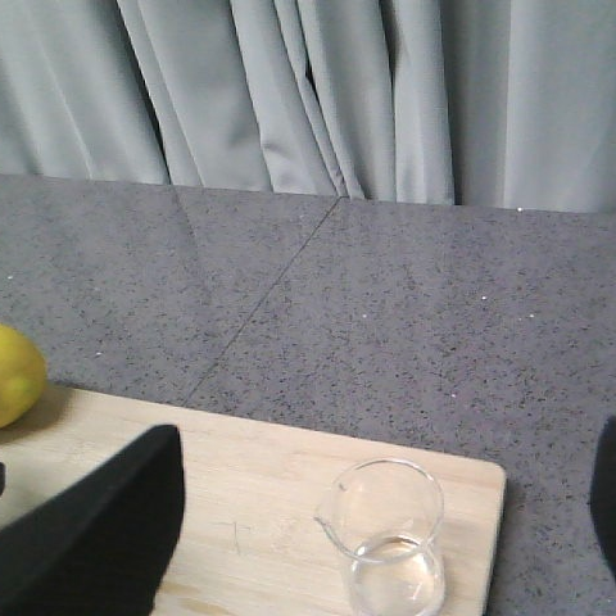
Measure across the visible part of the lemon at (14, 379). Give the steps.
True size ~ 5.3 cm
Edge pixels: (14, 330), (14, 420)
Size in pixels = 420 - 330 = 90 px
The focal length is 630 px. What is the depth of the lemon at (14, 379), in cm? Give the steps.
Depth = focal length * true size / size in pixels = 630 * 5.3 / 90 = 37.1 cm
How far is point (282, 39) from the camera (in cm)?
56.8
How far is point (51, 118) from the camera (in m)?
0.73
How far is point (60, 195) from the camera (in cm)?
71.3
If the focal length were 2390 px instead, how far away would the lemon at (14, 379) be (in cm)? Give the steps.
Depth = focal length * true size / size in pixels = 2390 * 5.3 / 90 = 140.7 cm
